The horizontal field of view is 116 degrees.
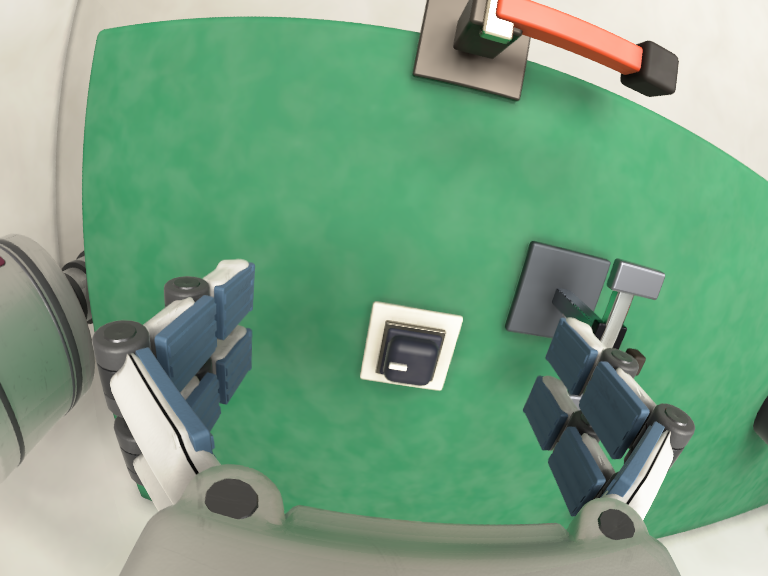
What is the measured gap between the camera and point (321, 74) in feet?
1.114

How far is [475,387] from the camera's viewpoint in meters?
0.466

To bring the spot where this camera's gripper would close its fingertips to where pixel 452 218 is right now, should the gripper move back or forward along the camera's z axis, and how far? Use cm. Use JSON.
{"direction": "forward", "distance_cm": 24.4}

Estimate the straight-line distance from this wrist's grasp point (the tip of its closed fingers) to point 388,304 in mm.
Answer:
275

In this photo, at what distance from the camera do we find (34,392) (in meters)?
0.354

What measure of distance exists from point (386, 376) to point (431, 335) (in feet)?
0.222

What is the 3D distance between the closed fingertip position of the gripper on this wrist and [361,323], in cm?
29.2

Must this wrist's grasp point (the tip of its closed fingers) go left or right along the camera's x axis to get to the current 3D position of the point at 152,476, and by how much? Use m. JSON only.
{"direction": "left", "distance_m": 0.065}

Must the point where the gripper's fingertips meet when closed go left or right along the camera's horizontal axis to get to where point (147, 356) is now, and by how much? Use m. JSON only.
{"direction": "left", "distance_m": 0.059}

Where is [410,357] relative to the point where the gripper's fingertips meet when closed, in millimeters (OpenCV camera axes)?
(21, 51, 252)

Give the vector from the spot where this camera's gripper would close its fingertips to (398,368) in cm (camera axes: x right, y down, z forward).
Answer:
(0.8, 6.3, 25.2)

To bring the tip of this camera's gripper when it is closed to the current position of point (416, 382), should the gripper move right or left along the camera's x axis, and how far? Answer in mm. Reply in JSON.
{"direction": "right", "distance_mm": 29}

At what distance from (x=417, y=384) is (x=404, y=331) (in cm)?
6.2

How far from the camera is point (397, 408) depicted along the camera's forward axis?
480 mm

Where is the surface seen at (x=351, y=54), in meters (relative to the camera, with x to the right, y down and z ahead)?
(-0.033, -0.235, 0.332)

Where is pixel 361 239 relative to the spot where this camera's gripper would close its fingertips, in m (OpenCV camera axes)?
(-0.031, -0.074, 0.254)

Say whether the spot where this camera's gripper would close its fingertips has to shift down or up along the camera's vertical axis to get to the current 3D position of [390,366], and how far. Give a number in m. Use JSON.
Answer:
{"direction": "down", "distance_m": 0.061}

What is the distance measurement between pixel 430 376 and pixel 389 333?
0.218 feet

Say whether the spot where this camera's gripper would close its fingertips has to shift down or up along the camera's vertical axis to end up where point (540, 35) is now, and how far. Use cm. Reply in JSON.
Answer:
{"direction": "up", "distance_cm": 22.1}

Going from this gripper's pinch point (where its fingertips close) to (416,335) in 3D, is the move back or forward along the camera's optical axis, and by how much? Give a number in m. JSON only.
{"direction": "forward", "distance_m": 0.267}
